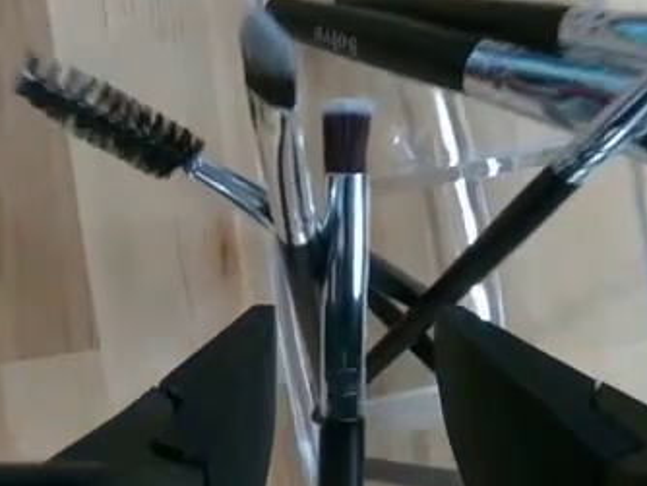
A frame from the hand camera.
Straight-line range from the fingertips to the thin makeup brush at (343,144): 0.033 metres.
